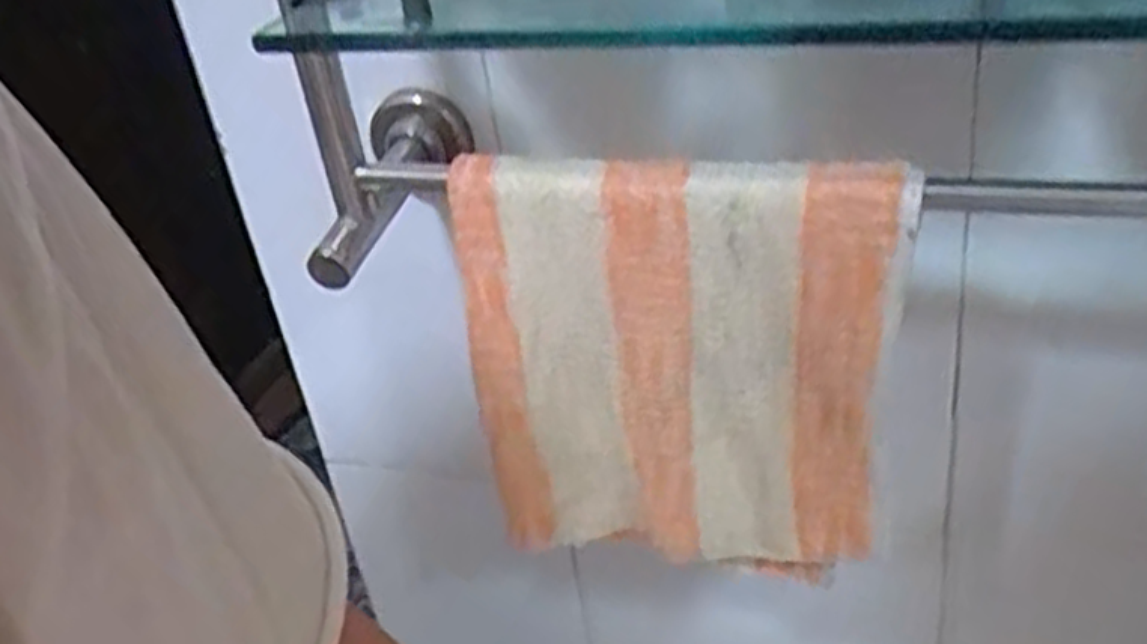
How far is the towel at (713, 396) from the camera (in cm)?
43.7
